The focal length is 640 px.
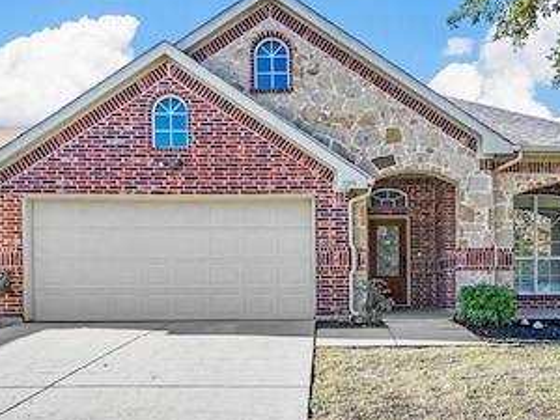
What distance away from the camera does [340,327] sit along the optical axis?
10677 millimetres

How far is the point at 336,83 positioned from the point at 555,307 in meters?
6.86

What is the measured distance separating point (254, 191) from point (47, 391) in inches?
214

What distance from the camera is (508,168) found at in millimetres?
12841

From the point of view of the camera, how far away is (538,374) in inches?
258

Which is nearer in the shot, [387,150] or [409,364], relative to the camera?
[409,364]

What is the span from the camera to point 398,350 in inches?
330

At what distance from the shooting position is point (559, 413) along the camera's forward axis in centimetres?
505

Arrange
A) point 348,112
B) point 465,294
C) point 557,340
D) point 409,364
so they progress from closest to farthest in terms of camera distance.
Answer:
point 409,364 < point 557,340 < point 465,294 < point 348,112

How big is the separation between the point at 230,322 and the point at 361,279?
2397 millimetres

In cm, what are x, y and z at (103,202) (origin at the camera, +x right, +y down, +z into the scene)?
(-302, -11, 1196)

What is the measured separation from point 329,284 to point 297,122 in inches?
142

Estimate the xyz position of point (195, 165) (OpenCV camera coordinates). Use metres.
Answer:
(-1.40, -0.75, 11.49)

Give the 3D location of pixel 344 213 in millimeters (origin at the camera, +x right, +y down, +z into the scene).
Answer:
(1148, 69, 11171)

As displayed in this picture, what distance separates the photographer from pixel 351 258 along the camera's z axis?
11.2 metres

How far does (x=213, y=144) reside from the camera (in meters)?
11.5

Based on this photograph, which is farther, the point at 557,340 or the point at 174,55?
the point at 174,55

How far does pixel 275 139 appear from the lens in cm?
1136

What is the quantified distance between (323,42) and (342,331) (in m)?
6.08

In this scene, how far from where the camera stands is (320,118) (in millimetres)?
12991

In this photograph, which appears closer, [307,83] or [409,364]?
[409,364]

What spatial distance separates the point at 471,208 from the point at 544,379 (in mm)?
6524

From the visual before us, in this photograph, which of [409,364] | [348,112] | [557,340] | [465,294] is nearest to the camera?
[409,364]
